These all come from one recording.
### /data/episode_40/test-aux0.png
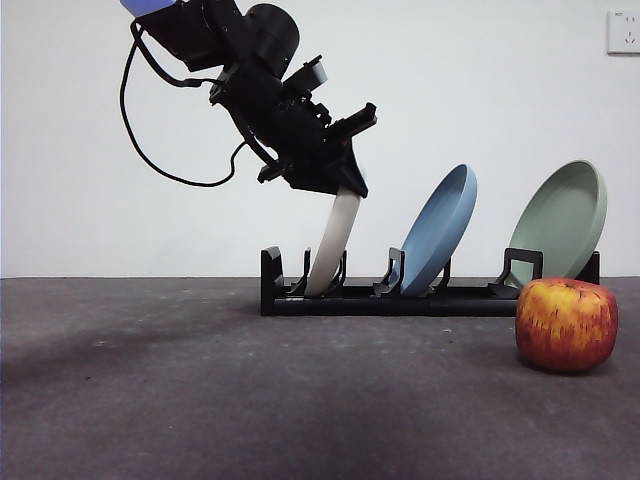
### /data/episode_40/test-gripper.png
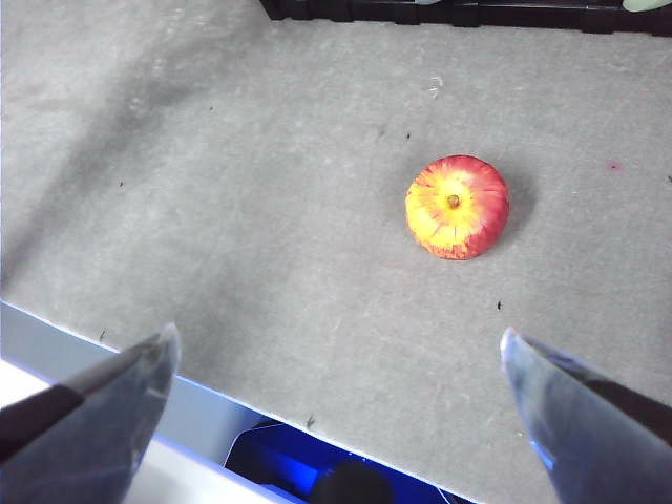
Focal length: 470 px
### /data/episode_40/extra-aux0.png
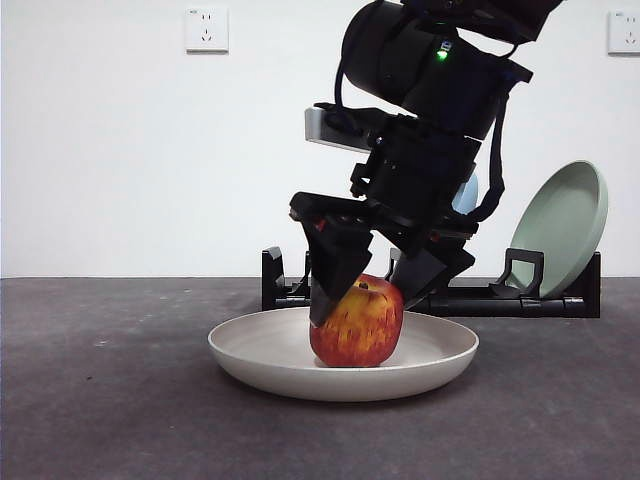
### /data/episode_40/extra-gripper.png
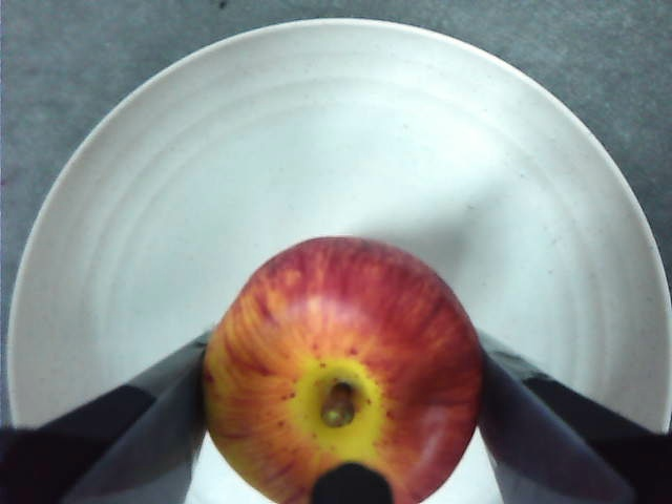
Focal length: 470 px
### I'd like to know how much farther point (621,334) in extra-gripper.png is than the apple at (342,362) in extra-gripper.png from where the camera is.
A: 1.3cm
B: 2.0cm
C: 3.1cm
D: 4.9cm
D: 4.9cm

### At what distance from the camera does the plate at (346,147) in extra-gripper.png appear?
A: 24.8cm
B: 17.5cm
B: 17.5cm

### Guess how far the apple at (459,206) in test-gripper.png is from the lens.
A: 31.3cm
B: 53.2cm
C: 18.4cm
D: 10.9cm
A: 31.3cm

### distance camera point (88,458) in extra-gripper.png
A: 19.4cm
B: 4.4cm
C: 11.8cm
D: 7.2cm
D: 7.2cm

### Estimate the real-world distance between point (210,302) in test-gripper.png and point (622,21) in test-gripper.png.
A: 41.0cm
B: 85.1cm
A: 41.0cm

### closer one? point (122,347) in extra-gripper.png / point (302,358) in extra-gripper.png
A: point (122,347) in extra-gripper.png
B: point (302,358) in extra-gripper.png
B: point (302,358) in extra-gripper.png

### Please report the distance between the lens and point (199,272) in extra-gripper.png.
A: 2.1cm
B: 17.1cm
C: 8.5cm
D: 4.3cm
B: 17.1cm

